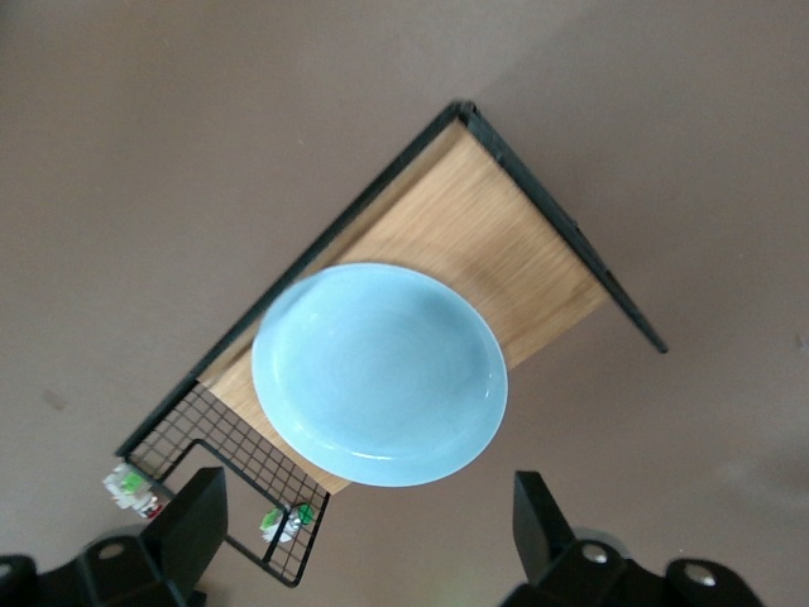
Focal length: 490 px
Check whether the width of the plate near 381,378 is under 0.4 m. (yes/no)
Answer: yes
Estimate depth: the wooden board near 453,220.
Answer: 0.312 m
